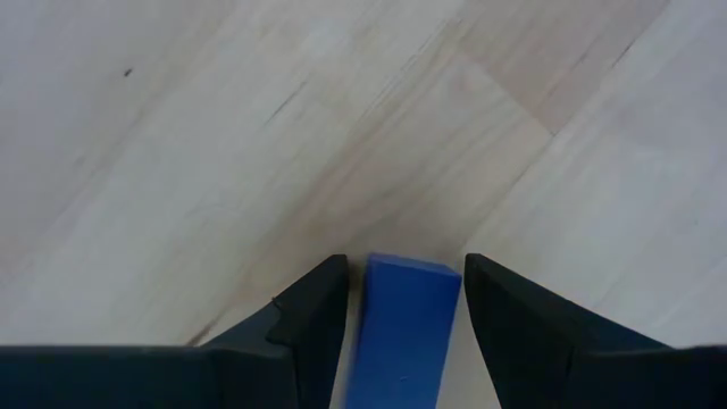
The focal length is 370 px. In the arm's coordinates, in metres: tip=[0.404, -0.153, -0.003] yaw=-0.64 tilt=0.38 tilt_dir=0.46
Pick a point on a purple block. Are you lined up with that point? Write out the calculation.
Purple block: at (402, 331)
Spot straight below the gripper: (400, 272)
Gap right in the image ≈ -0.001 m
Gap up in the image ≈ -0.016 m
Image right, in the arm's axes = (cos(yaw), sin(yaw)) = (cos(-0.64), sin(-0.64)) = (0.802, -0.597)
Image up, in the arm's axes = (-sin(yaw), cos(yaw)) = (0.597, 0.802)
Move = gap right × image right + gap up × image up = -0.001 × (0.802, -0.597) + (-0.016) × (0.597, 0.802) = (-0.010, -0.012) m
New position = tip + move = (0.404, -0.153) + (-0.010, -0.012) = (0.394, -0.165) m
Length of the move = √((-0.010)² + (-0.012)²) = 0.016 m
Lined up (within 0.02 m)? 0.016 < 0.02, so yes
